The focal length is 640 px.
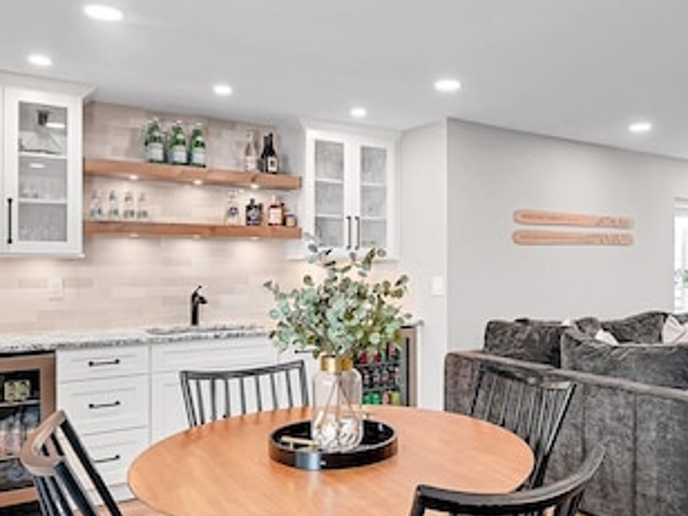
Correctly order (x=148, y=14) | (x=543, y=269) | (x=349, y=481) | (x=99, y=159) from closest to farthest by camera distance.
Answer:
(x=349, y=481)
(x=148, y=14)
(x=99, y=159)
(x=543, y=269)

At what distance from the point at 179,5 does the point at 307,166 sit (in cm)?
197

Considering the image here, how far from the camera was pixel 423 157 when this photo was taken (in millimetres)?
4731

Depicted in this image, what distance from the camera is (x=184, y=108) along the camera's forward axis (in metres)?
4.45

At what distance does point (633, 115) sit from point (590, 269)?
1.46 meters

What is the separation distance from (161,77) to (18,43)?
0.73 meters

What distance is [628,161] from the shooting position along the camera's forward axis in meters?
5.53

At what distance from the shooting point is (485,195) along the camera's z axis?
4.66m

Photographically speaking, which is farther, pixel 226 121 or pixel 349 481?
pixel 226 121

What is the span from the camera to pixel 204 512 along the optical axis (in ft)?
5.16

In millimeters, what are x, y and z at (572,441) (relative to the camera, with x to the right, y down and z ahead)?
(1238, 984, 3280)

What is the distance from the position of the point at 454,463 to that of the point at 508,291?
9.87 ft

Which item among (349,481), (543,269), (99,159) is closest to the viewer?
(349,481)

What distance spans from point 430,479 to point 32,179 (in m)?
3.10

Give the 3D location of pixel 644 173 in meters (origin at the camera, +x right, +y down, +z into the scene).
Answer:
(2.79, -0.78, 5.64)

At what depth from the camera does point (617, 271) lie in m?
5.42

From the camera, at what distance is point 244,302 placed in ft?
15.6

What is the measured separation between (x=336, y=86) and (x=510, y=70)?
1.03 m

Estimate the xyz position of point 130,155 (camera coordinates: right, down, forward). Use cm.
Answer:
(-139, -68, 443)

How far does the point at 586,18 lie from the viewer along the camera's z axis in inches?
106

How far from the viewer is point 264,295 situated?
4.78 metres

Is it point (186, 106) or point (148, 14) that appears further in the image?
point (186, 106)

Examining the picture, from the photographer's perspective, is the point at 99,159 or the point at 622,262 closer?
the point at 99,159
